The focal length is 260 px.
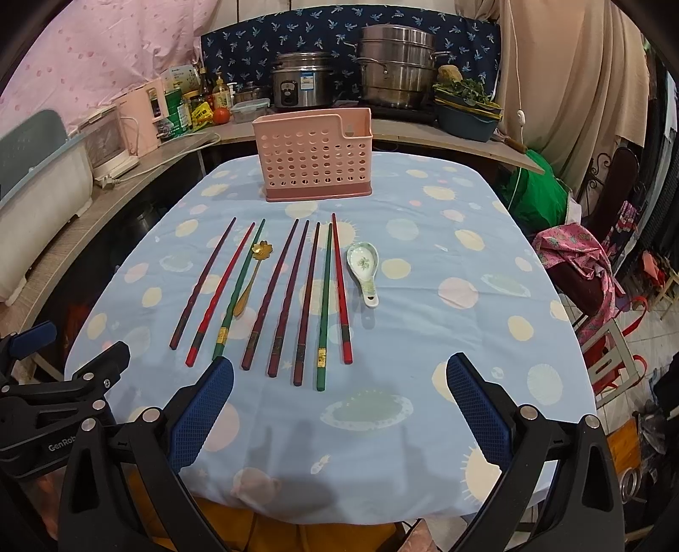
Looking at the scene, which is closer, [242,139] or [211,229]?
[211,229]

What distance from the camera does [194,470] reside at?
0.508 ft

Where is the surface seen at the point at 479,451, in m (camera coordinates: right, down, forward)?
(0.116, 0.139, 0.164)

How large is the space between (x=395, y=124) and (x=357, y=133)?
45.6 cm

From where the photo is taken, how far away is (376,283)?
0.969 ft

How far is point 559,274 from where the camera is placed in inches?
29.20

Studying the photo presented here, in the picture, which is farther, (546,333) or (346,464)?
(546,333)

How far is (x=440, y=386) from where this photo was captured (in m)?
0.210

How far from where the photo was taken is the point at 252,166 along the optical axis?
0.569 m

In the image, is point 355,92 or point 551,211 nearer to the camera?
point 551,211

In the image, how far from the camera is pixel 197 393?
0.076 metres

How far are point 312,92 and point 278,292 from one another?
89.6cm

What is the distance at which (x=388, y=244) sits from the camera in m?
0.340

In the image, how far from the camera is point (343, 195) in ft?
1.411

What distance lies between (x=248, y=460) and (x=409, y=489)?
0.129 metres

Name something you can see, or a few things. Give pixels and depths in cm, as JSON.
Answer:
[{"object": "white china spoon", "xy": [365, 270], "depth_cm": 30.8}, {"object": "pink holder", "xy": [314, 155], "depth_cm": 37.9}]

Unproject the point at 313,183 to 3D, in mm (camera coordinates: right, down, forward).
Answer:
(-46, -169, 413)

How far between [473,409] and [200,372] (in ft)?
0.782
